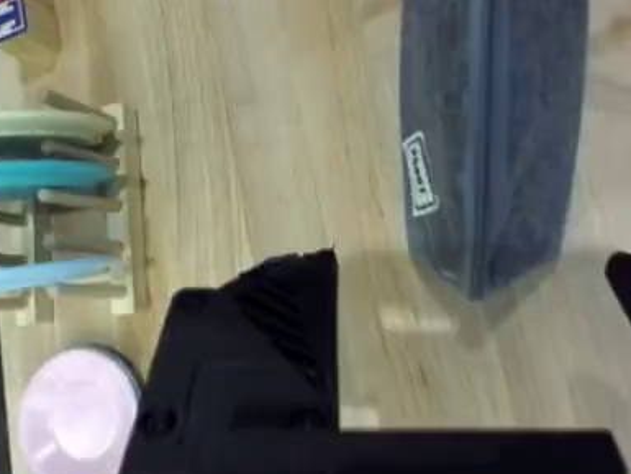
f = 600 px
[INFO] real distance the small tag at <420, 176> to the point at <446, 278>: 48 millimetres
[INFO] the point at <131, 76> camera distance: 382 millimetres
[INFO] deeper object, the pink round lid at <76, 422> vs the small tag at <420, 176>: The pink round lid
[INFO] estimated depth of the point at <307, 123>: 343 millimetres
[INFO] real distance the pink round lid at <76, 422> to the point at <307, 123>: 219 millimetres
